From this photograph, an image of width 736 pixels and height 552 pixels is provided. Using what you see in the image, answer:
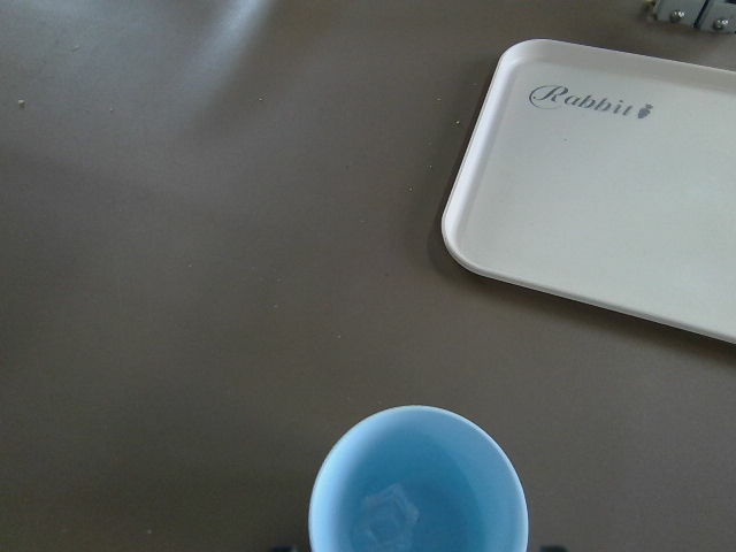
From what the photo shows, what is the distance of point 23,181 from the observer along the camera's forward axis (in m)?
0.39

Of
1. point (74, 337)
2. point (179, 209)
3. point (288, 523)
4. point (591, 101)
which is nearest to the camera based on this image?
point (288, 523)

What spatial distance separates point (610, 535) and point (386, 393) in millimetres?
127

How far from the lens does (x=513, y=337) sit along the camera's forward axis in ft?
1.01

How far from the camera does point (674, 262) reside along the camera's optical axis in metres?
0.32

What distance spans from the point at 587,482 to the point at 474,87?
0.950ft

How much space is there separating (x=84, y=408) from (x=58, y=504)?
50 millimetres

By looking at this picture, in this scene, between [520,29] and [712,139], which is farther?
[520,29]

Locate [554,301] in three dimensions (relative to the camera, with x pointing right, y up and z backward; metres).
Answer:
(0.110, -0.016, -0.316)

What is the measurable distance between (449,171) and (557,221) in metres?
0.08

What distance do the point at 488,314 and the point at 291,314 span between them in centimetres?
11.8

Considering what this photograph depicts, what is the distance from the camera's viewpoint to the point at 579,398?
0.940ft

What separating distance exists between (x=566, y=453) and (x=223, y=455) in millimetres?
179

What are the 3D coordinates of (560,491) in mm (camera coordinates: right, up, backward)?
(95, -108, -264)

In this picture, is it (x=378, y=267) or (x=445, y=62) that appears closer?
(x=378, y=267)

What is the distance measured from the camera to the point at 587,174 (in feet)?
1.19

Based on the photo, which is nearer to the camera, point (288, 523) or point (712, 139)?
point (288, 523)

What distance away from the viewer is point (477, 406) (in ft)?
0.94

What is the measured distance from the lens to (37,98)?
43.5cm

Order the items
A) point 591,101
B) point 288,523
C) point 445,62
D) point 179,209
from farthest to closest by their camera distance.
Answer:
point 445,62 > point 591,101 > point 179,209 > point 288,523

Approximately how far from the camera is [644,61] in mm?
404

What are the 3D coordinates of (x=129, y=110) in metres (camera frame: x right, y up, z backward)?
(-0.190, 0.129, -0.421)

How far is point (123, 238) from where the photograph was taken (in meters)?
0.36
